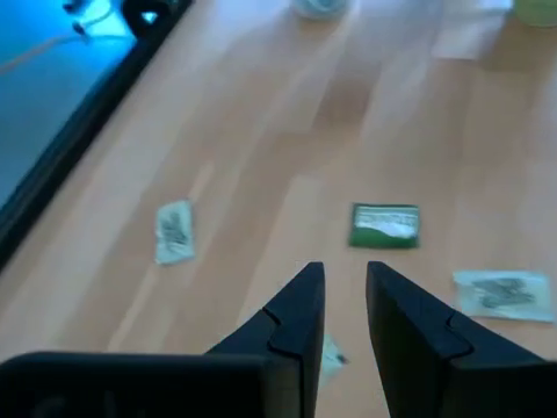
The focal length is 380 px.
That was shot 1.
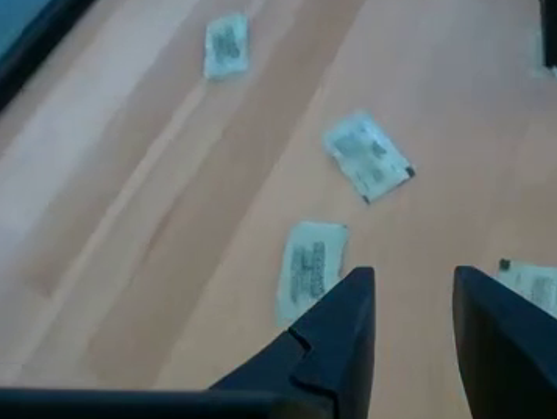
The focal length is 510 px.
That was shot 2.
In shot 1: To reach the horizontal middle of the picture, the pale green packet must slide right.
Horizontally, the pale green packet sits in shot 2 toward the right.
